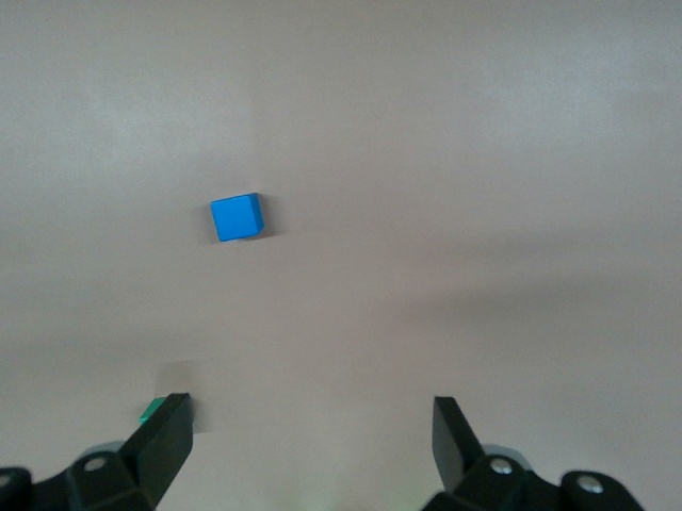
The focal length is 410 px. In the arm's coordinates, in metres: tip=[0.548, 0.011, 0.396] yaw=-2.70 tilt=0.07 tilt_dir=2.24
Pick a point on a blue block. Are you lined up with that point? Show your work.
Blue block: pixel (238, 217)
Going straight down, the gripper lands at: (327, 246)
Gap right in the image: about -0.106 m
Gap up in the image: about 0.045 m
Image right, in the arm's axes = (cos(yaw), sin(yaw)) = (cos(-2.70), sin(-2.70)) = (-0.904, -0.427)
Image up, in the arm's axes = (-sin(yaw), cos(yaw)) = (0.427, -0.904)
Move = gap right * image right + gap up * image up = -0.106 * (-0.904, -0.427) + 0.045 * (0.427, -0.904) = (0.115, 0.005) m
New position = tip + move = (0.548, 0.011) + (0.115, 0.005) = (0.663, 0.016) m
Distance to move = sqrt(0.115^2 + 0.005^2) = 0.115 m
Lined up (within 0.02 m)? 0.115 >= 0.02, so no
